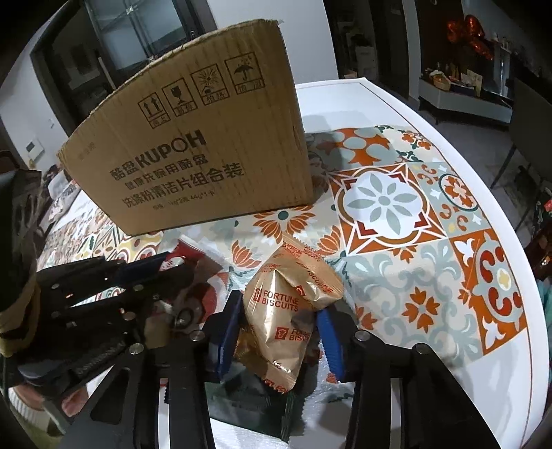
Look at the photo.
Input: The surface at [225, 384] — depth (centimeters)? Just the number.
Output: 11
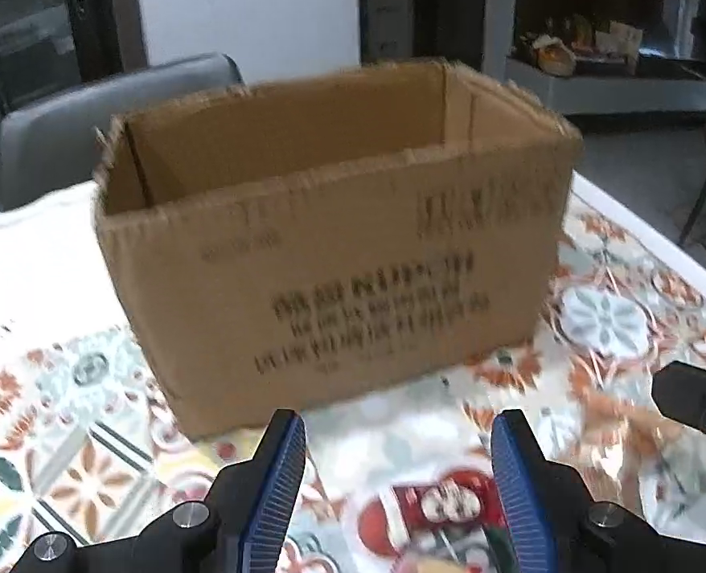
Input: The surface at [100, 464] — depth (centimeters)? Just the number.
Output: 26
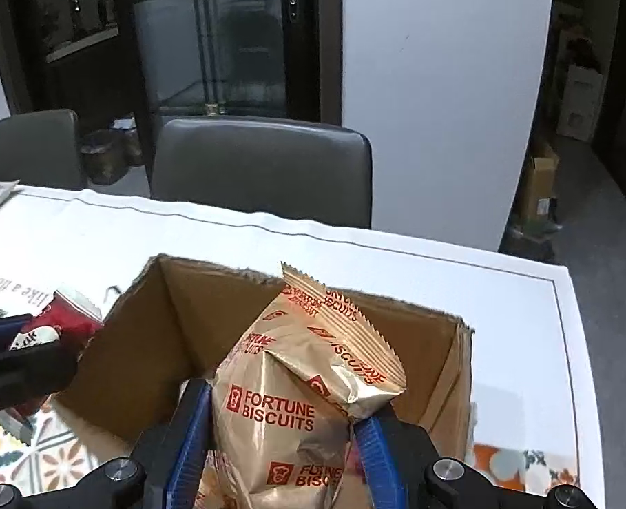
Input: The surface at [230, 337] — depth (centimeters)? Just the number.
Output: 35
